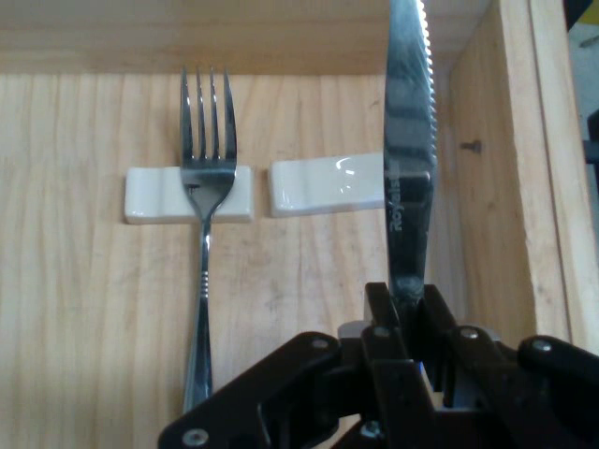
Q: I need to know which of the serrated knife at pixel (409,159) and the surface at (381,252) is farther from the camera.
A: surface at (381,252)
Q: what depth is the fork at pixel (207,243) at
In mm, please. Leave out the unit.
A: 326
Q: Depth estimate for the surface at (81,133), please. In mm, please. Leave out the unit.
A: 361
Q: What's the as-the-crow-flies distance from the surface at (132,214) to the serrated knife at pixel (409,159), in mm? Leave out the unit.
A: 217
Q: Compared with the surface at (304,376), is the surface at (352,187) closer to the camera? True or false?
A: False
